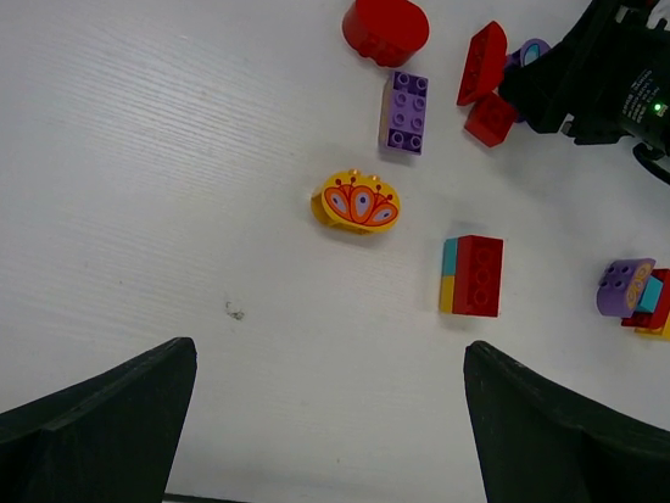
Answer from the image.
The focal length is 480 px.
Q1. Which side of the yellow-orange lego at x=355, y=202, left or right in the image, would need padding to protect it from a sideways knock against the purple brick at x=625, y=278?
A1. right

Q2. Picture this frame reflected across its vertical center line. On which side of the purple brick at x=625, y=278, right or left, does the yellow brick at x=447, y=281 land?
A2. right

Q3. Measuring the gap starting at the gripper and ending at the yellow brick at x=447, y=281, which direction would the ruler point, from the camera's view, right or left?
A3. right

